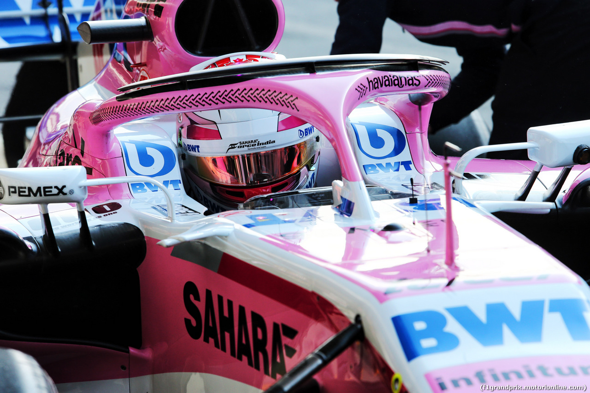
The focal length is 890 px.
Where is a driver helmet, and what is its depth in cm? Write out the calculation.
Position in the image: (244, 149)
Edges: (179, 144), (318, 152)
Apparent span = √((318 − 179)² + (152 − 144)²) = 139 px
Real span ≈ 27.2 cm
Distance = focal length × real span / apparent span = 890 × 27.2 / 139 = 174.2 cm
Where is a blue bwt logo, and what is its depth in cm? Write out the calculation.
Position in the image: (379, 140)
Edges: (352, 128), (404, 148)
Apparent span = √((404 − 352)² + (148 − 128)²) = 56 px
Real span ≈ 12.1 cm
Distance = focal length × real span / apparent span = 890 × 12.1 / 56 = 192.3 cm
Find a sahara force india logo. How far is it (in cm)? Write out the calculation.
Position in the image: (245, 330)
Edges: (184, 301), (290, 357)
Apparent span = √((290 − 184)² + (357 − 301)²) = 120 px
Real span ≈ 18.9 cm
Distance = focal length × real span / apparent span = 890 × 18.9 / 120 = 140.2 cm
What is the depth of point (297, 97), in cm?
147.4
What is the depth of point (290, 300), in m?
1.302
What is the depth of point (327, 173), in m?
1.997
